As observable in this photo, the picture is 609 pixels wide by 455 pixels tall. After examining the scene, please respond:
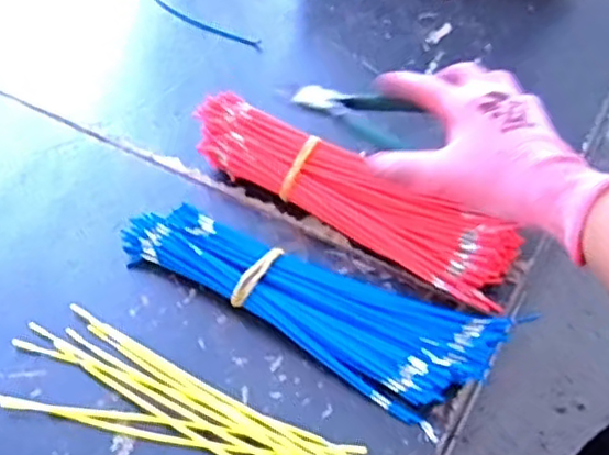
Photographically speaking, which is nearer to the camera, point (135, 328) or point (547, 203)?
point (547, 203)

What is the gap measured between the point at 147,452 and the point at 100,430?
0.03 meters

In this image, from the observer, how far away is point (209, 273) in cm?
50.2

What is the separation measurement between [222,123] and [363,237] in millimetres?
137

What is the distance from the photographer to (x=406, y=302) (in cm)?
49.5

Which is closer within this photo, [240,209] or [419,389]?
[419,389]

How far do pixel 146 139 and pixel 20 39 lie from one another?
0.19 m

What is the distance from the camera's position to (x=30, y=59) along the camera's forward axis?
2.210 feet

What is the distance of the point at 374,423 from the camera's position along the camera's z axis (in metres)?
0.45

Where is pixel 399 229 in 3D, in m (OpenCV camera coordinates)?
(0.066, 0.001, 0.531)

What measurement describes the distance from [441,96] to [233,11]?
0.34 m

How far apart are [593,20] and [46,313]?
23.35 inches

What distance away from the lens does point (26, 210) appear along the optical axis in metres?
0.56

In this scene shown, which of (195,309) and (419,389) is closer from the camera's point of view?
(419,389)

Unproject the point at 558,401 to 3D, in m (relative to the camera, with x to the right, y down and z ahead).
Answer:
(0.365, 0.250, 1.091)

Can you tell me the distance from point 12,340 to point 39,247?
0.08 meters

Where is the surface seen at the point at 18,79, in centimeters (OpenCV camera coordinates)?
(-24.5, -12.7, 65.3)

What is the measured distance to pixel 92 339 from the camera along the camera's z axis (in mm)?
487

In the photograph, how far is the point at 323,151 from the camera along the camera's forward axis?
0.56m

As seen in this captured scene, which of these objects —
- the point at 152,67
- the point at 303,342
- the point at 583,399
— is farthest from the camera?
the point at 583,399

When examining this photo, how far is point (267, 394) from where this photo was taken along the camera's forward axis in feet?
1.52

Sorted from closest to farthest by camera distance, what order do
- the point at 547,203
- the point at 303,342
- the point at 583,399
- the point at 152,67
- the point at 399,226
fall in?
the point at 547,203
the point at 303,342
the point at 399,226
the point at 152,67
the point at 583,399

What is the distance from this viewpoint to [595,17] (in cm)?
77.4
